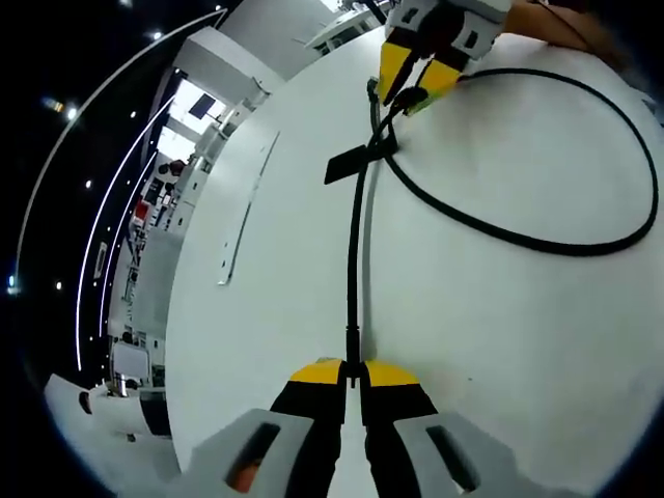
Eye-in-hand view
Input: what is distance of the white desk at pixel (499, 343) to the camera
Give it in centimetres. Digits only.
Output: 8.3
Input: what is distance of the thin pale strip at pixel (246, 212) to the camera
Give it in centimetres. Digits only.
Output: 30.5
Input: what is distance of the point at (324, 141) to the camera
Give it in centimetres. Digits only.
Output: 23.8
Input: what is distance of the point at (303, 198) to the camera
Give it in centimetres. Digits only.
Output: 21.9
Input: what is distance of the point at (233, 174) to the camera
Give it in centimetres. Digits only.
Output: 45.1
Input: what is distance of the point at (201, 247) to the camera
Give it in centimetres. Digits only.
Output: 43.2
